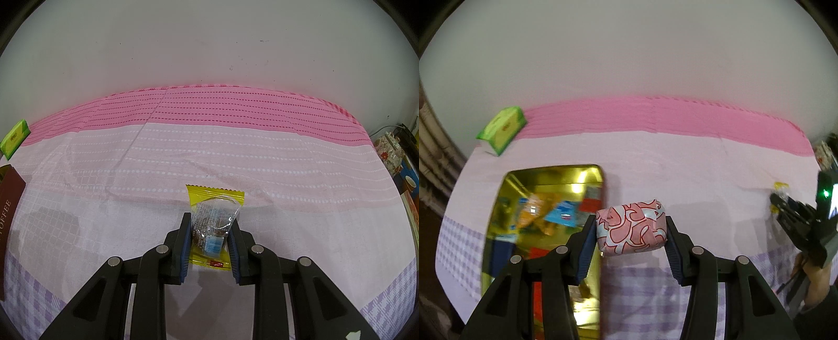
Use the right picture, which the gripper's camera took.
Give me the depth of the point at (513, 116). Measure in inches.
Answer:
Approximately 12.6 in.
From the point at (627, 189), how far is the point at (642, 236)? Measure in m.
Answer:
About 0.151 m, straight-line.
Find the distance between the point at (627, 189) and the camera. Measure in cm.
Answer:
Close to 24.7 cm.
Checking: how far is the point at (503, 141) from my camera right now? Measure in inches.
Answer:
I'd estimate 12.4 in.
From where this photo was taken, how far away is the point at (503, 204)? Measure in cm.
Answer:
The depth is 19.9 cm.
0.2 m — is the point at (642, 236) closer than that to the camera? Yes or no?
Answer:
Yes
